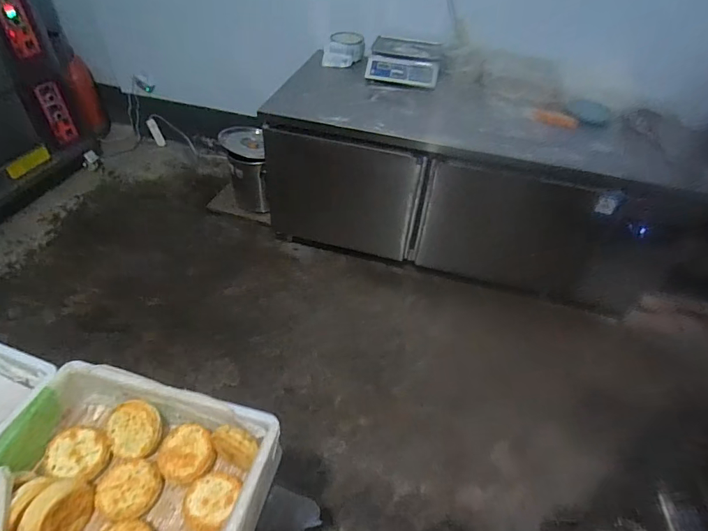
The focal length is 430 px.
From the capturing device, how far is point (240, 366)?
1.90 metres

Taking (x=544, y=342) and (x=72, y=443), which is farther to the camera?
(x=544, y=342)

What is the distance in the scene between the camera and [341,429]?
1.66 meters

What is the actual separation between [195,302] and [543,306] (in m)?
1.73

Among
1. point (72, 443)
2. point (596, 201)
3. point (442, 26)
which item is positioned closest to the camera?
point (72, 443)

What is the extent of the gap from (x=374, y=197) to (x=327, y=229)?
341mm

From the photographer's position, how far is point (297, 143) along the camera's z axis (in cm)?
209.7

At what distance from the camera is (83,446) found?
2.408 ft

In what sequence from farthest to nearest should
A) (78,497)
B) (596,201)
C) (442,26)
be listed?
(442,26), (596,201), (78,497)

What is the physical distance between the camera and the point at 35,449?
0.71 metres

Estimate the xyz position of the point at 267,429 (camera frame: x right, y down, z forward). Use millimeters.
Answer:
(-142, 269, 696)

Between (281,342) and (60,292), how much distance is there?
1.19 m

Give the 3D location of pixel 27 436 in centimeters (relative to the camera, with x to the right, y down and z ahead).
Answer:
(-53.7, 28.1, 68.9)

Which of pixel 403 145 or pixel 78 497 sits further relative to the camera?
pixel 403 145

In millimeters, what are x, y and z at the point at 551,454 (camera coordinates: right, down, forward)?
(772, 743, 1682)

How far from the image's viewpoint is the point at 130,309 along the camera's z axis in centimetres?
218.6

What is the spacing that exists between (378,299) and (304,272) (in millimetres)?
433

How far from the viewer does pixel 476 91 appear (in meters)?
2.29

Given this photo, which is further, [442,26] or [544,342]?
[442,26]

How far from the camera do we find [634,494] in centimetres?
145.7

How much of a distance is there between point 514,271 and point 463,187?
493 millimetres

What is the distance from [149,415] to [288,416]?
3.578 feet

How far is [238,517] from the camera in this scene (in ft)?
1.97
